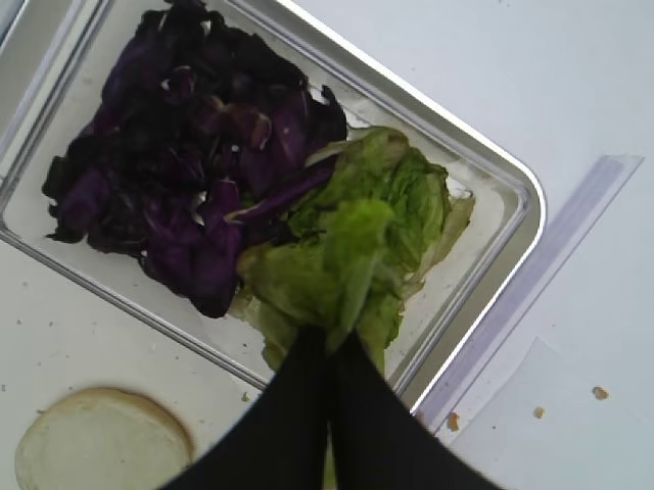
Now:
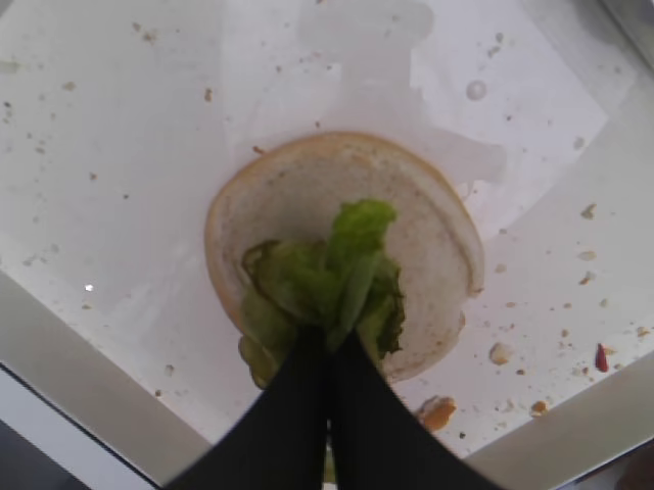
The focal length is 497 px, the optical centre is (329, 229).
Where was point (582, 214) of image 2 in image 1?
[242, 399]
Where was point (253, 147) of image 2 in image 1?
[36, 411]
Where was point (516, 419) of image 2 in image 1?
out of view
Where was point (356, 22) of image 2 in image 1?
[73, 330]
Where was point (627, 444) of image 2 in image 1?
out of view
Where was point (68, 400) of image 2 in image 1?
out of view
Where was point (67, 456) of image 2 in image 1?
out of view
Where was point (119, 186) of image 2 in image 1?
out of view
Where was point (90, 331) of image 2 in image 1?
out of view
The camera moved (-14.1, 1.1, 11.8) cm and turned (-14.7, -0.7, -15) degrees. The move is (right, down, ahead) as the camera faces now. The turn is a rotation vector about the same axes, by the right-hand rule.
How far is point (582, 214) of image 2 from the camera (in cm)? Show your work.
In image 1: (242, 399)
Lens distortion: small
Corrected for the turn = (242, 399) rotated by (14.7, 0.7, 15) degrees = (229, 241)
Disparity in x = 229 - 582 = -353 px
Pixels from centre = 229 - 329 = -100 px
Depth = (focal length * move right - pixels from centre * move ahead) / disparity = (497 * (-14.1) - (-100) * 11.8) / (-353) = (-7007.7 - (-1180)) / (-353) = -5827.7 / (-353) = 16.5 cm
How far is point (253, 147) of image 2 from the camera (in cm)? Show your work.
In image 1: (36, 411)
Lens distortion: small
Corrected for the turn = (36, 411) rotated by (14.7, 0.7, 15) degrees = (36, 201)
Disparity in x = 36 - 253 = -217 px
Pixels from centre = 36 - 329 = -293 px
Depth = (focal length * move right - pixels from centre * move ahead) / disparity = (497 * (-14.1) - (-293) * 11.8) / (-217) = (-7007.7 - (-3457.4)) / (-217) = -3550.3 / (-217) = 16.4 cm
